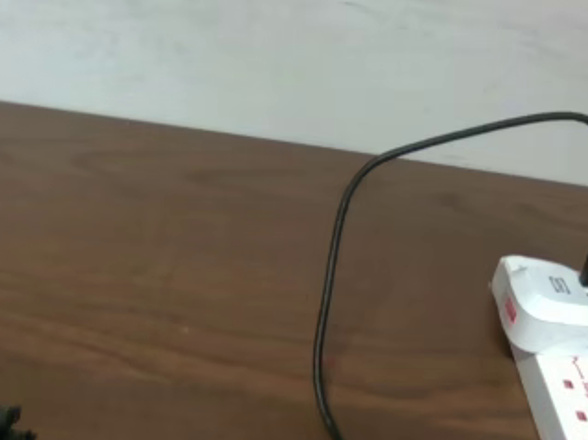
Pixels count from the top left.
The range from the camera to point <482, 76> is 57.0 cm.
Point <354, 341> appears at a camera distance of 36.1 cm.
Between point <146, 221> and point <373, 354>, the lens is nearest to point <373, 354>.
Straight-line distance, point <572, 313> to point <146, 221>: 30.0 cm.
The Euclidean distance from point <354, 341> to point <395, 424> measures 6.4 cm.
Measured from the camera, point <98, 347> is 33.5 cm away.
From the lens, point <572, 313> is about 33.0 cm away.
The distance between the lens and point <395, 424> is 30.8 cm.
